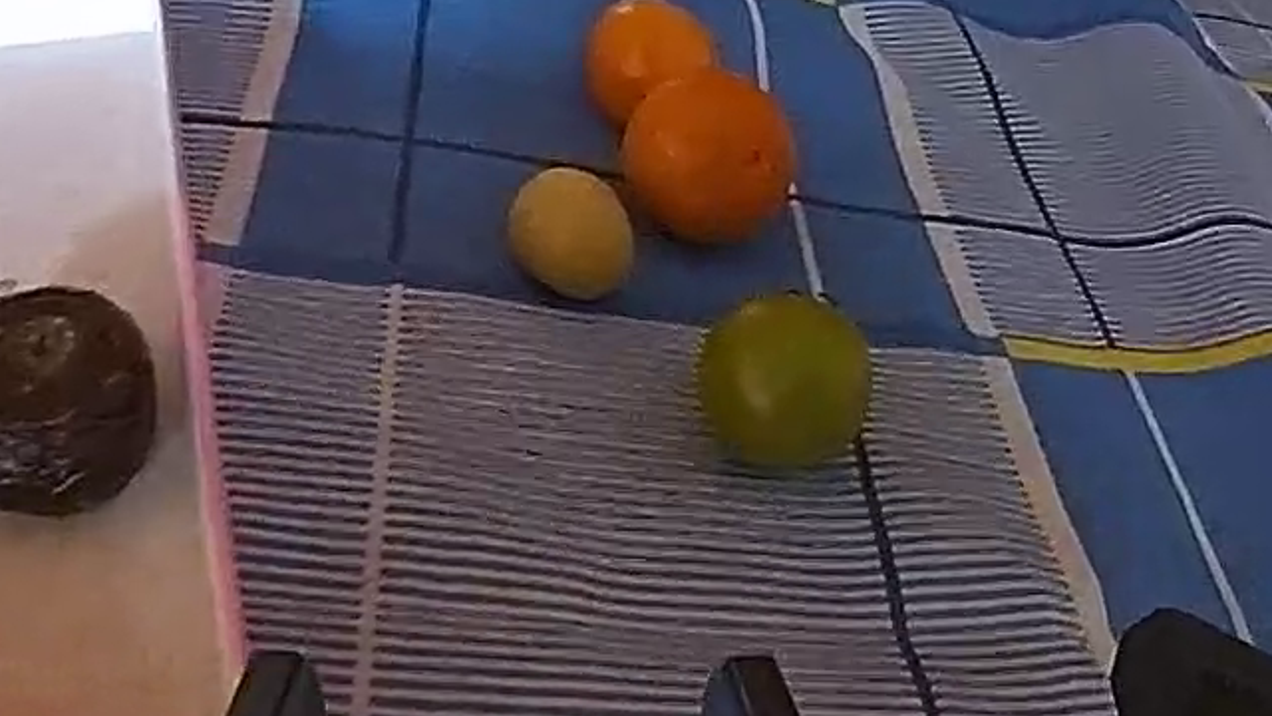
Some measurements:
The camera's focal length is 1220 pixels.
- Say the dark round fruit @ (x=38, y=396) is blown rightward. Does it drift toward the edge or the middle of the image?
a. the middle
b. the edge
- a
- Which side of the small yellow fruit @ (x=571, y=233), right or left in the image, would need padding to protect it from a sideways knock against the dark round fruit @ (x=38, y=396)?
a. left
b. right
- a
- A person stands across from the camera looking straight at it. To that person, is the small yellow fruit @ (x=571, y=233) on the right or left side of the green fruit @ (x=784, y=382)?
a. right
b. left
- a
